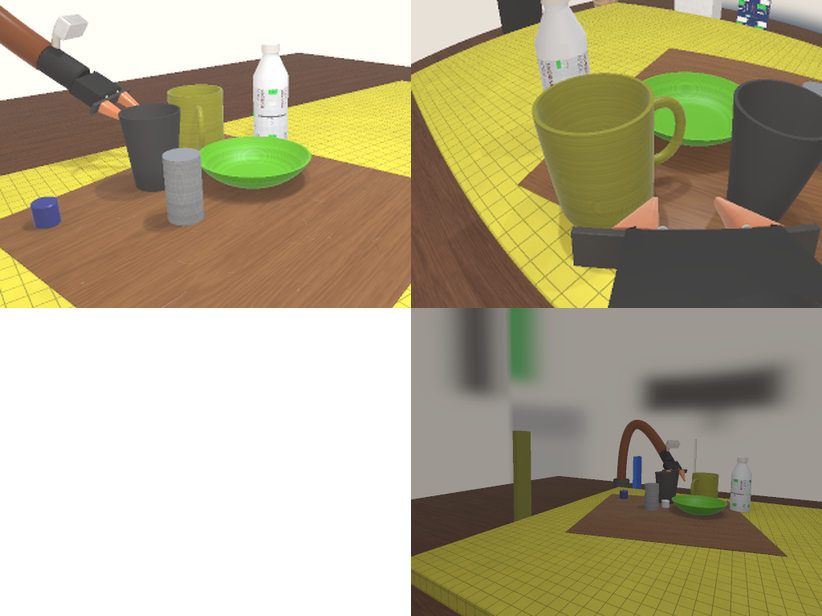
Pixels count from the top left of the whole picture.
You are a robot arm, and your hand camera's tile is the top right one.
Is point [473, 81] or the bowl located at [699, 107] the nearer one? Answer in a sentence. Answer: Comparing point [473, 81] and the bowl located at [699, 107], the smaller distance from the camera belongs to the bowl located at [699, 107].
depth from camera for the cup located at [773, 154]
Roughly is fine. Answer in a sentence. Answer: Seen from the camera, the cup located at [773, 154] lies at a depth of 16cm.
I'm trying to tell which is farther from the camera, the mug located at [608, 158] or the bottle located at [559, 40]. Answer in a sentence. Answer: Between the mug located at [608, 158] and the bottle located at [559, 40], the object deeper in the scene is the bottle.
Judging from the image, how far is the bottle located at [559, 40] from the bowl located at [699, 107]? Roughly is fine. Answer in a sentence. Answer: The distance from the bottle located at [559, 40] to the bowl located at [699, 107] is 21cm.
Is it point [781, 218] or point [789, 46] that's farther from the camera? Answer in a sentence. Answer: Between point [781, 218] and point [789, 46], the greater distance from the camera belongs to point [789, 46].
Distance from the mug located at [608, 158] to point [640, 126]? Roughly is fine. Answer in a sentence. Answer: The distance from point [640, 126] to the mug located at [608, 158] is 3cm.
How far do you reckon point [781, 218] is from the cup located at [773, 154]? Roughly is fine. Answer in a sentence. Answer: As the crow flies, point [781, 218] to the cup located at [773, 154] is 10cm.
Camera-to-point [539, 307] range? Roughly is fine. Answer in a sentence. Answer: From the lens, point [539, 307] is about 86cm away.
